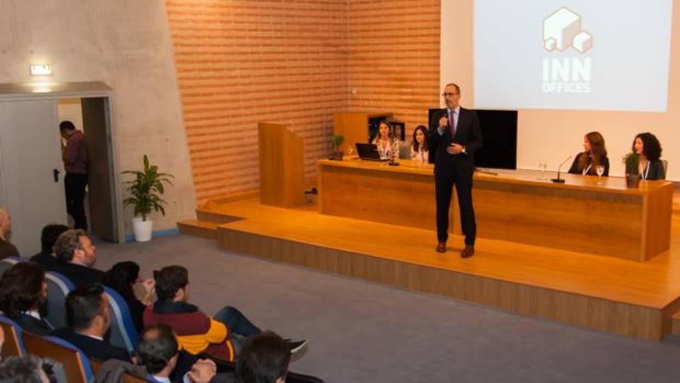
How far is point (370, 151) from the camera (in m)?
9.73
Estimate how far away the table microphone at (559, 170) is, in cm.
791.8
